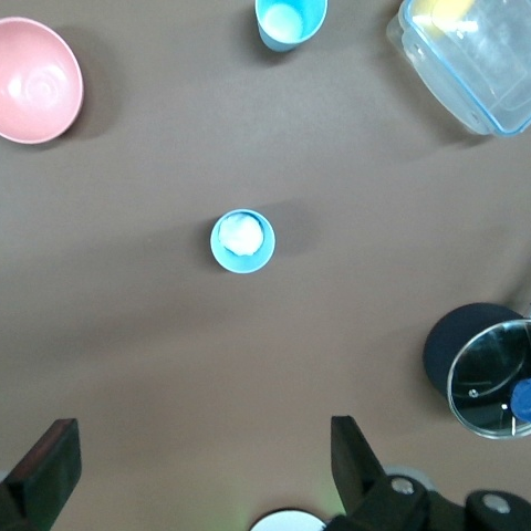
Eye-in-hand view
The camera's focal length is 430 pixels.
<question>Where does the paler cup located at (242, 239) sit laterally compared with the fingertips?</question>
<answer>My estimate is 2.5 centimetres right.</answer>
<question>How far forward until the jaws are level with the paler cup located at (242, 239)?</question>
<answer>41.4 centimetres along the approach axis.</answer>
<question>Determine the vertical component, in the gripper camera image, of the paler cup located at (242, 239)'s offset from the gripper's pointing line.</question>
<answer>The paler cup located at (242, 239) is 4.9 centimetres up.</answer>
